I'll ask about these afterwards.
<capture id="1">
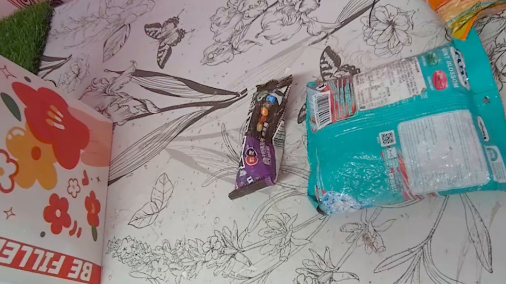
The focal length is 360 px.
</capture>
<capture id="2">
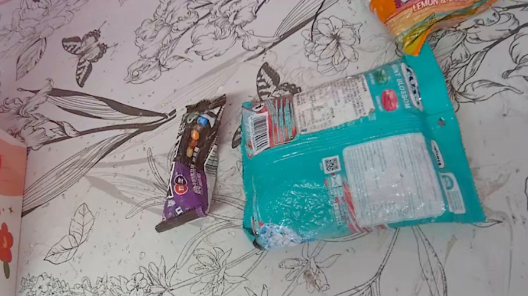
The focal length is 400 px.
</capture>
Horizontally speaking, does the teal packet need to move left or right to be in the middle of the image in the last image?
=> left
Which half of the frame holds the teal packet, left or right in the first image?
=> right
